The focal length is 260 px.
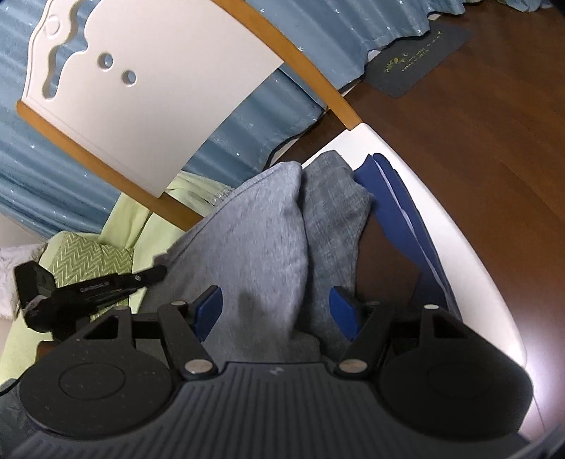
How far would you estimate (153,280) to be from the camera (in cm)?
28.1

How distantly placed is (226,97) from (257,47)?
3.47 inches

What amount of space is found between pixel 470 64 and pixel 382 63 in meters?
0.465

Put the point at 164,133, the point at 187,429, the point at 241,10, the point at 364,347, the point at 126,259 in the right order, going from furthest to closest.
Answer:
the point at 126,259 → the point at 164,133 → the point at 241,10 → the point at 364,347 → the point at 187,429

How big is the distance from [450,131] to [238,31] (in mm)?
709

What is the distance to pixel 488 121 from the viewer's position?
1.850 ft

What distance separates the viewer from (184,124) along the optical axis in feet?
1.197

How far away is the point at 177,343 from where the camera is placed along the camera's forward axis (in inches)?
2.68

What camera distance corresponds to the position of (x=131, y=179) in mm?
419

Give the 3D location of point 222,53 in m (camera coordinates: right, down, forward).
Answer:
(-0.082, -0.248, 0.290)

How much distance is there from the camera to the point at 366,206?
172 millimetres

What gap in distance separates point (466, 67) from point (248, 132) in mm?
959

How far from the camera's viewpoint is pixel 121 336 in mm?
67

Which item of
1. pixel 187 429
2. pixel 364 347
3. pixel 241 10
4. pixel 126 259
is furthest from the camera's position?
pixel 126 259

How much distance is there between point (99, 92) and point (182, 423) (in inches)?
17.95

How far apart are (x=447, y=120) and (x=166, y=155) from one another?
822mm

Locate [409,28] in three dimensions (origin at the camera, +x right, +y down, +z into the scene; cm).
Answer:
(59.2, -96.5, 83.1)

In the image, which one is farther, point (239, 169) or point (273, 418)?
point (239, 169)

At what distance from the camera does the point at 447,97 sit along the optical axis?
695 mm

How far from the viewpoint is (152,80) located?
0.304m

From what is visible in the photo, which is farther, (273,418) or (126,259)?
(126,259)

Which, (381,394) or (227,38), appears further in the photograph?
(227,38)

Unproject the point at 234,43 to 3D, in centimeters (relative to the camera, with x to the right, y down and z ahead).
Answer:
(-6.5, -25.7, 28.0)
